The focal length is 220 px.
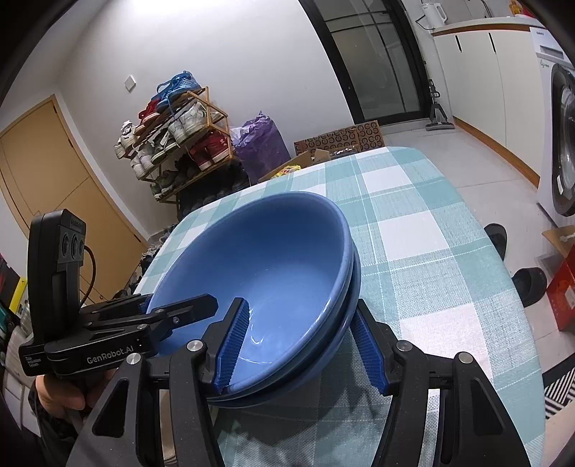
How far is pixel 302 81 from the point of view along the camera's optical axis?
2.969ft

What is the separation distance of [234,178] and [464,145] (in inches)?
61.97

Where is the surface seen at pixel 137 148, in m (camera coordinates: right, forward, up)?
(-0.993, 0.999, 0.623)

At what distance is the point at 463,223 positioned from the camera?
21.5cm

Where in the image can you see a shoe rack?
(199, 136)

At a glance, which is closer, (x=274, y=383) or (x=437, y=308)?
(x=274, y=383)

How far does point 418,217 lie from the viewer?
0.843 feet

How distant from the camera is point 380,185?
33.9cm

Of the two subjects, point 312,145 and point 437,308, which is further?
point 312,145

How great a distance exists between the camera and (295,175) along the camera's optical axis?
497 mm

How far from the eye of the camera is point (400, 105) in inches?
55.63

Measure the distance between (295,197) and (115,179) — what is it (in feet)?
7.202

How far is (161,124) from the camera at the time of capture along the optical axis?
1001 mm

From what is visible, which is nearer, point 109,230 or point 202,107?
point 202,107

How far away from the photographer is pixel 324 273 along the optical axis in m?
0.172

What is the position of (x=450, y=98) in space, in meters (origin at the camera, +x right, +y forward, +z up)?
(1.269, 1.173, 1.248)

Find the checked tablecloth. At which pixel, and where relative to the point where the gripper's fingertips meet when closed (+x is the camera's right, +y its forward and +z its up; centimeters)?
(424, 259), offset (13.7, 8.2, 2.5)

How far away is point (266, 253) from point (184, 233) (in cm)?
42.6

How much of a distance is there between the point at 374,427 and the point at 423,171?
1.220ft
